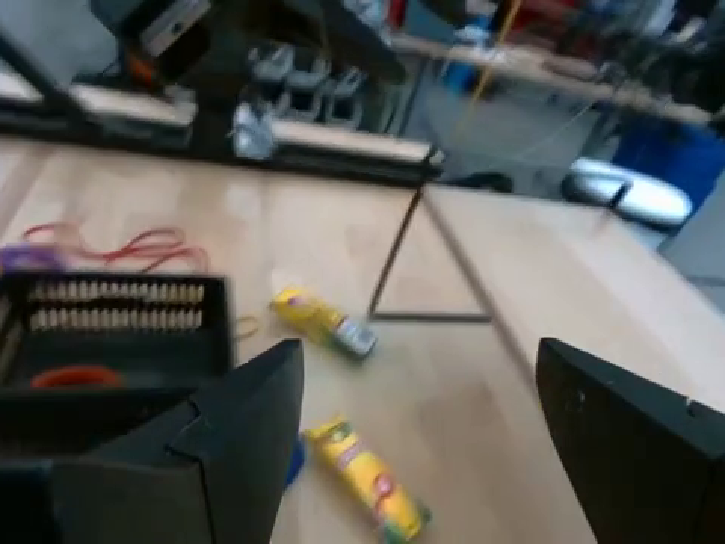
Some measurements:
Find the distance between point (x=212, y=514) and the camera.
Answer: 0.06 meters
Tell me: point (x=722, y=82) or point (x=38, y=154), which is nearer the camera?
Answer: point (x=38, y=154)
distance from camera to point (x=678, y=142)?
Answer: 2.69 meters
